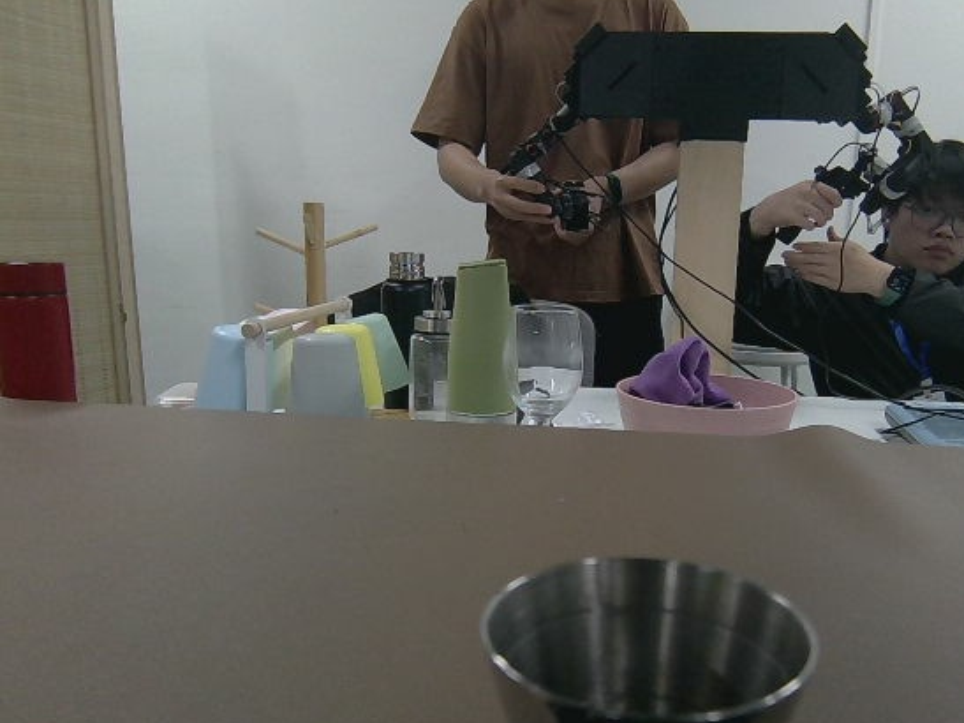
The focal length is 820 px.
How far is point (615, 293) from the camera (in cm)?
166.0
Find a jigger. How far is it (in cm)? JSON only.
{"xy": [652, 676], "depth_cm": 22.2}
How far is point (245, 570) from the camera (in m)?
0.404
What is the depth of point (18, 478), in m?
0.527
